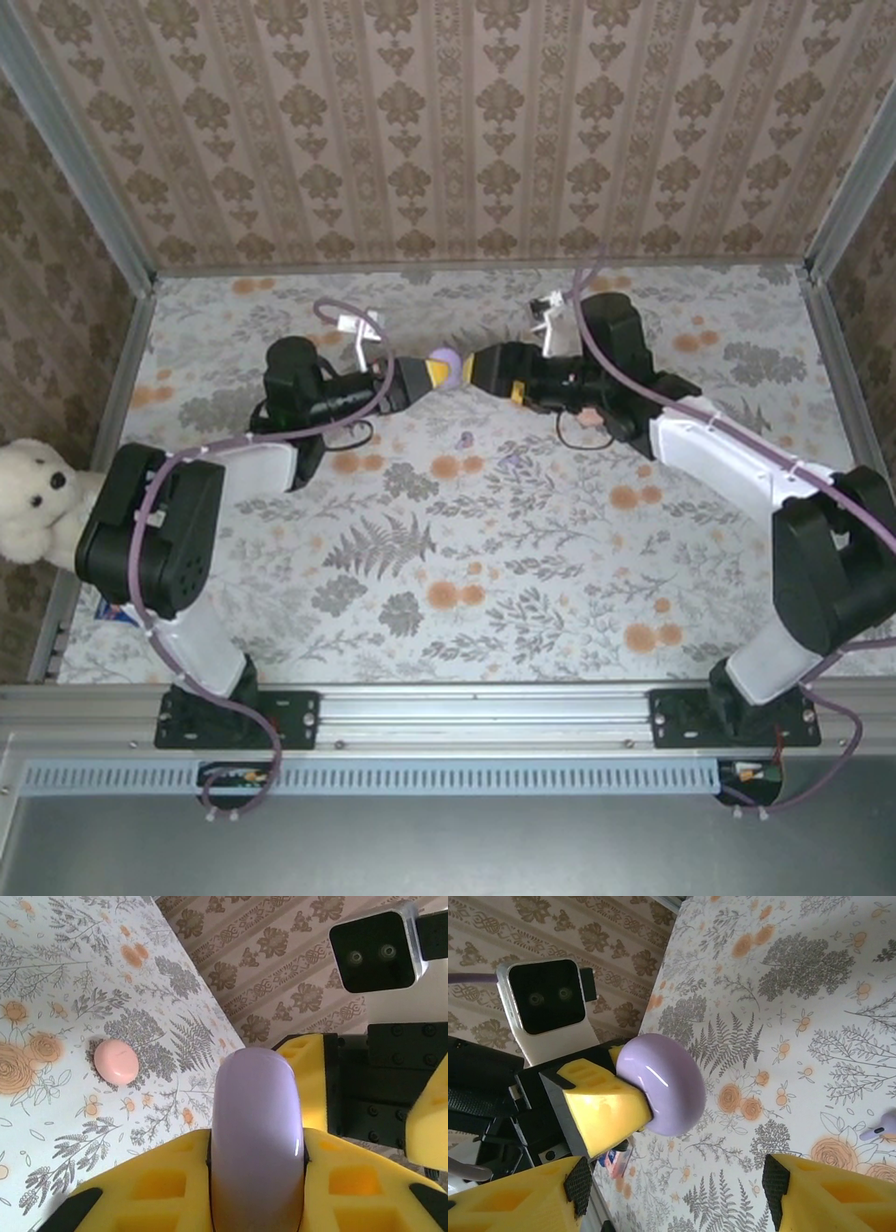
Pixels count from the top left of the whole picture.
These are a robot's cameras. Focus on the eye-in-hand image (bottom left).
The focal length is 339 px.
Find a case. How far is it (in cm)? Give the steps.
Position in the image: (255, 1137)
Opposite edges: (211, 1139), (303, 1139)
Apparent size = 303 - 211 = 92 px
True size ≈ 2.0 cm
Depth = focal length * true size / apparent size = 339 * 2.0 / 92 = 7.4 cm
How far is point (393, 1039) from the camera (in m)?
0.183
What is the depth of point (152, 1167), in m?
0.072
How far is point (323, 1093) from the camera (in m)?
0.187
